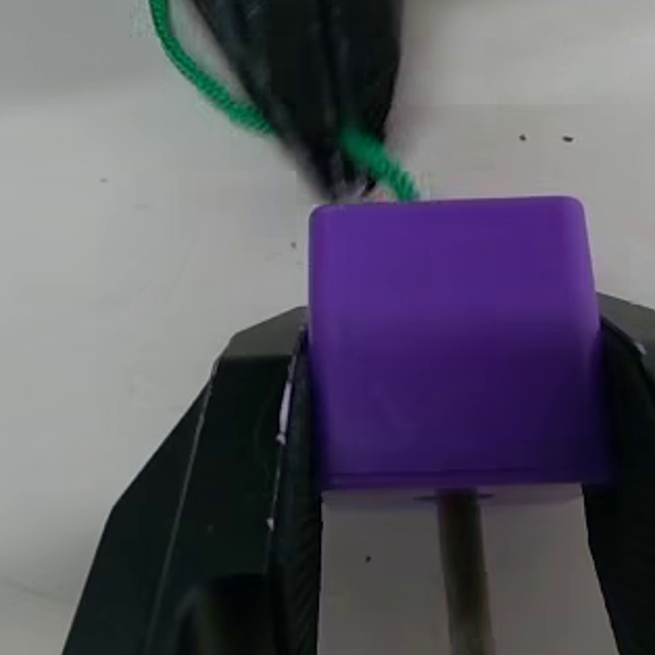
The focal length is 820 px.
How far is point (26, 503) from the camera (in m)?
0.100
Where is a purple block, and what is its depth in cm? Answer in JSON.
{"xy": [453, 311], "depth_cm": 8.0}
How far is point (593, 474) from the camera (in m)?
0.074
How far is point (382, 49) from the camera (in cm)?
9.7
